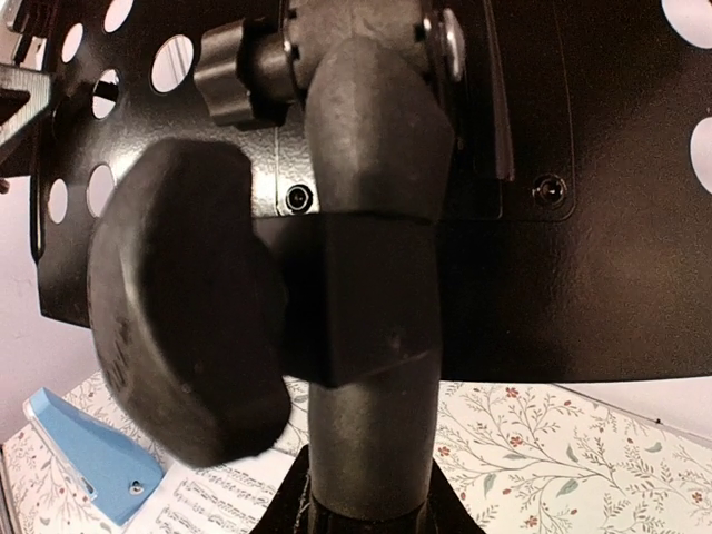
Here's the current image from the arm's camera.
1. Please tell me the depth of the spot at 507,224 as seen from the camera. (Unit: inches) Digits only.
3
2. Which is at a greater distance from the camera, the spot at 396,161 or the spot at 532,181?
spot at 532,181
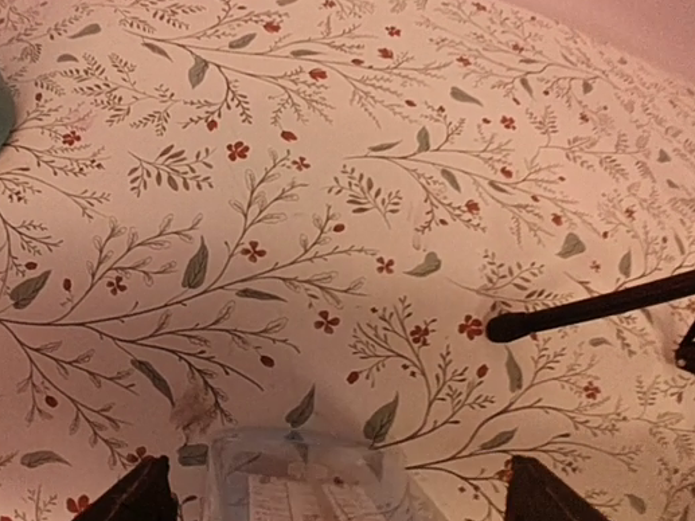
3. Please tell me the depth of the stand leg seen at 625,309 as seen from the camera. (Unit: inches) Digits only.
9
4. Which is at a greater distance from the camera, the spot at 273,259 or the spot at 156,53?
spot at 156,53
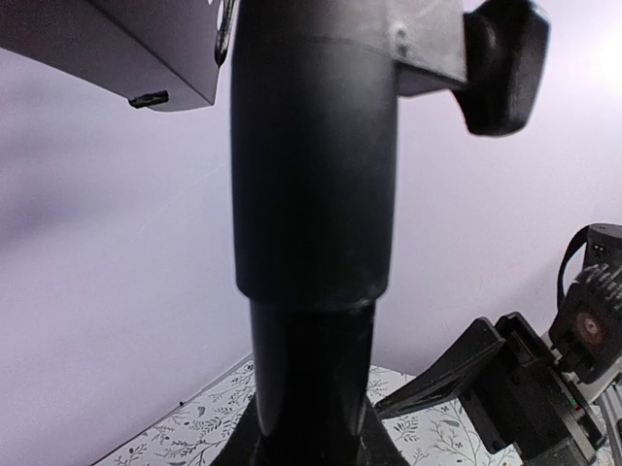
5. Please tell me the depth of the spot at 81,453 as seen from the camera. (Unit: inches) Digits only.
13
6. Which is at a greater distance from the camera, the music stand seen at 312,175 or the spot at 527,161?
spot at 527,161
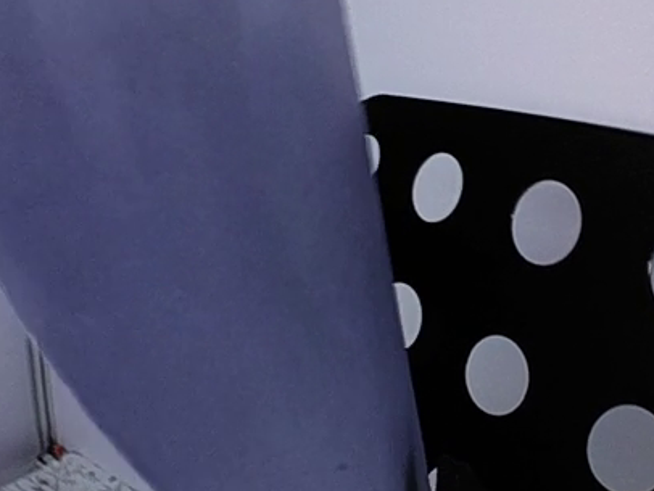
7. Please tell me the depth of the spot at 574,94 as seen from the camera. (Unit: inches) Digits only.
18
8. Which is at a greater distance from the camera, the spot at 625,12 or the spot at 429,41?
spot at 429,41
